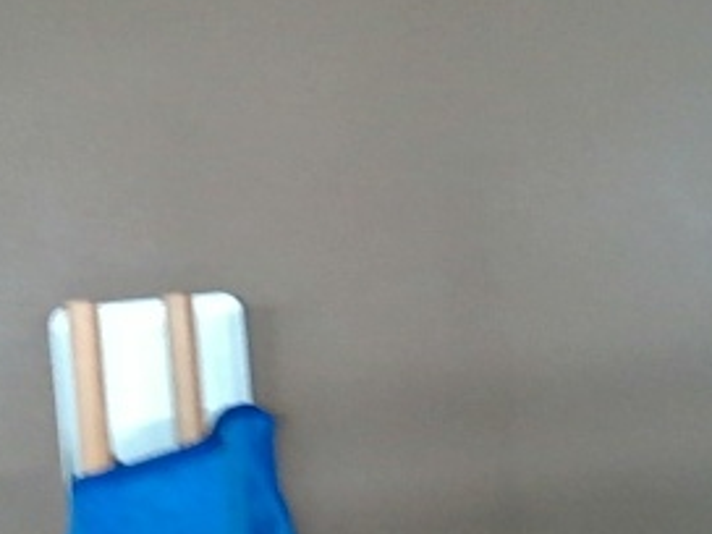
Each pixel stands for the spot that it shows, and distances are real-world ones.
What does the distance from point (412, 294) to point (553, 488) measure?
0.138 m

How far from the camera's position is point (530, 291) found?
23.61 inches

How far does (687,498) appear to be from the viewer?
0.600 m

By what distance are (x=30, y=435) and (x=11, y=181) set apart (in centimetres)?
14.6

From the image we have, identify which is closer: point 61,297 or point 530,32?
point 61,297

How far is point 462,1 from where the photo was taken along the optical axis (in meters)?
0.609

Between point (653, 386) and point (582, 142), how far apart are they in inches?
5.76

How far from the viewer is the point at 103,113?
1.897 ft

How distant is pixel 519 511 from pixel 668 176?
0.695 feet

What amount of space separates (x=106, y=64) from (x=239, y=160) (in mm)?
95

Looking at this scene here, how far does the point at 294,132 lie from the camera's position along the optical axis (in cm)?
59.1

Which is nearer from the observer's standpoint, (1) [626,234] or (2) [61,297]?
(2) [61,297]

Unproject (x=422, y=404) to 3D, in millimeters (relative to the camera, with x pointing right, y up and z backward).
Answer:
(37, -80, -586)

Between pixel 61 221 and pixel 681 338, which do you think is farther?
pixel 681 338

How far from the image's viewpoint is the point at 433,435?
0.586m

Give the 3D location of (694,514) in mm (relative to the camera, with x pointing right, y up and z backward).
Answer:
(195, -144, -600)

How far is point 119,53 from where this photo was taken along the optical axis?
582 mm

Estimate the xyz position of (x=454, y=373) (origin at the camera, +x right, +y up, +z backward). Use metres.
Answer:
(0.055, -0.062, -0.590)

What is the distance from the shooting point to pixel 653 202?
61.3 cm

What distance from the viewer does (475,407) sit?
590mm

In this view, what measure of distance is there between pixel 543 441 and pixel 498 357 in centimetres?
5.5
